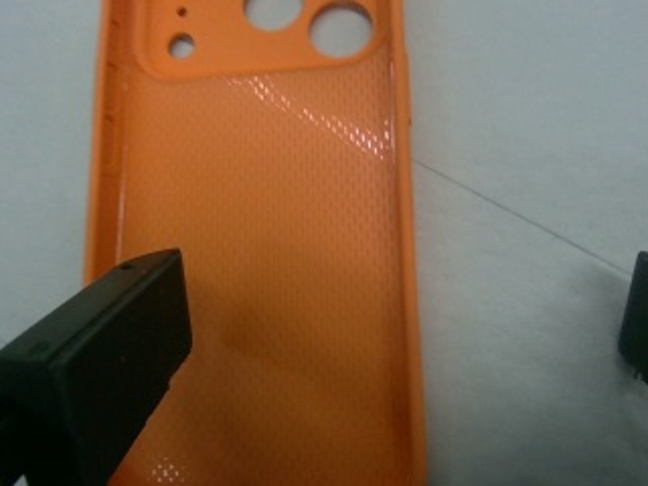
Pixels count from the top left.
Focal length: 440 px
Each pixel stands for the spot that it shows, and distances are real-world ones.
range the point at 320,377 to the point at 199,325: 32 millimetres
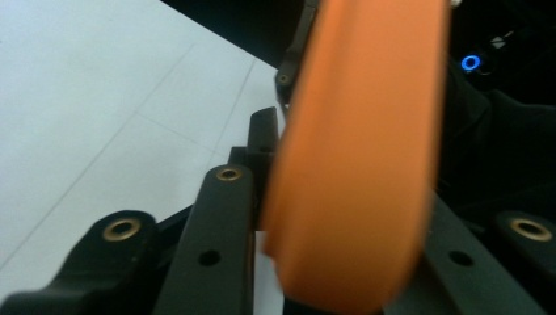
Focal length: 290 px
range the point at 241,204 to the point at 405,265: 38 millimetres
